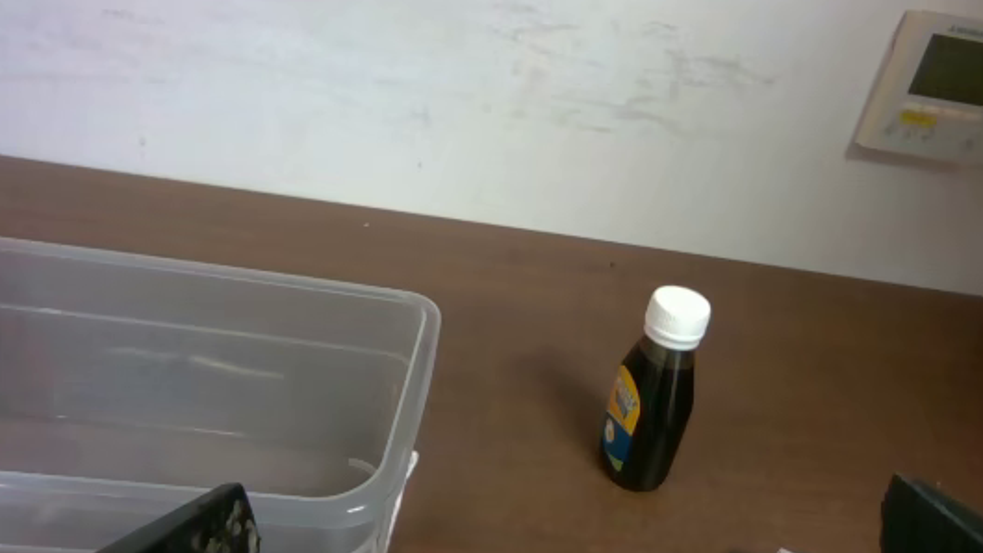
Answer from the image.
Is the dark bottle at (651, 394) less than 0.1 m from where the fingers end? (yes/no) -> No
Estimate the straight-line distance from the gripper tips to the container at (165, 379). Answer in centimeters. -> 27.6
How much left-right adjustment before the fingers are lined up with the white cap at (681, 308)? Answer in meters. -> 0.065 right
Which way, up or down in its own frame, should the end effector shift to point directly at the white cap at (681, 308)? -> down
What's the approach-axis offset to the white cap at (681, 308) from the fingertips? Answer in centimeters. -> 19.4
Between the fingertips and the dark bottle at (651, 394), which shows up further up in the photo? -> The dark bottle at (651, 394)
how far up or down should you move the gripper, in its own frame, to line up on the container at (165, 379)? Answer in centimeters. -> 8.9 down
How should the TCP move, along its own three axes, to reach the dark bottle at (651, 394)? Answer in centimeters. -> 5.3 right; 10.3 down; 18.9 forward
